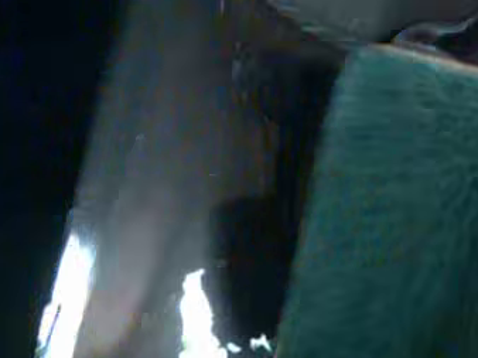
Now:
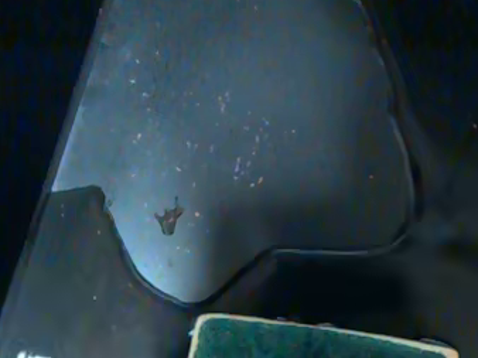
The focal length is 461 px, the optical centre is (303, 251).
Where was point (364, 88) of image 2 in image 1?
out of view
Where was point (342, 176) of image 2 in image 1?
out of view
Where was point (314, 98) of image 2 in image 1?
out of view
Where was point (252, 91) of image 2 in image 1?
out of view
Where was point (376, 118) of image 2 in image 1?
out of view
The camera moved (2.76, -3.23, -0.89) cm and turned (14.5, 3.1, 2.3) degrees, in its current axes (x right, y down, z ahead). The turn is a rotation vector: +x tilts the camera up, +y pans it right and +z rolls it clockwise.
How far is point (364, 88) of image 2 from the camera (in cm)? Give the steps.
Same point in image 1: out of view, so can't triangulate
Depth ≈ 10.6 cm
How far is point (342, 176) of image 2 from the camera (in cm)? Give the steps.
Same point in image 1: out of view, so can't triangulate
Depth ≈ 10.7 cm
